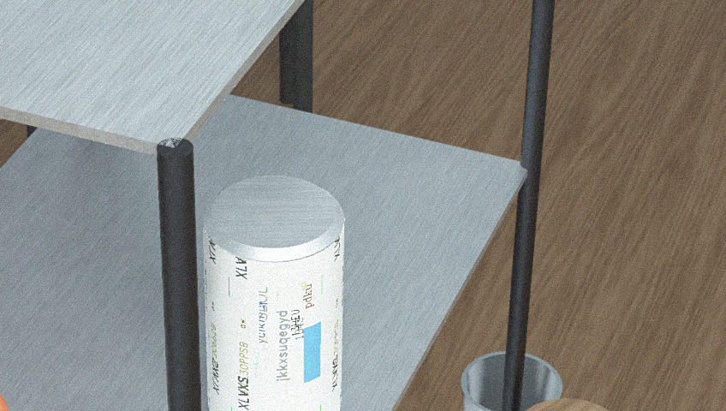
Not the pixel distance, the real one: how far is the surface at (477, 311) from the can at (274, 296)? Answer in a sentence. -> It comes to 7 ft.
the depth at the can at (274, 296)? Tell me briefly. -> Depth: 3 ft.
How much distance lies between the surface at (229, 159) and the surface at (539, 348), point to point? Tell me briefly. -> Just about 6 ft.
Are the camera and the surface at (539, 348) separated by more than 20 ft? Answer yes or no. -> no
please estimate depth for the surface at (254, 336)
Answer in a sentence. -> That's 3 ft.
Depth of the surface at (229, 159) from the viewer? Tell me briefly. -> About 4 ft.
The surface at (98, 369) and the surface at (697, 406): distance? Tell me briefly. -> 6 ft or so.
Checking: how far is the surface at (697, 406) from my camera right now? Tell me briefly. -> 10 ft.
